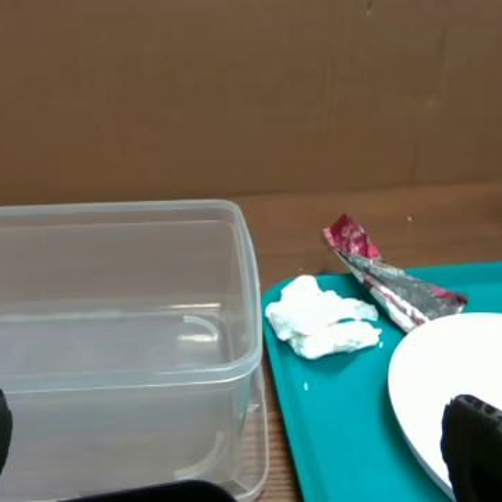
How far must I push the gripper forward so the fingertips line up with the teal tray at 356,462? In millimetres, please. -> The teal tray at 356,462: 115 millimetres.
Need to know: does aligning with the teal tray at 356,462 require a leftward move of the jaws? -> no
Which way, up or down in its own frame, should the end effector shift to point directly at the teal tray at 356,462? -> The gripper should go down.
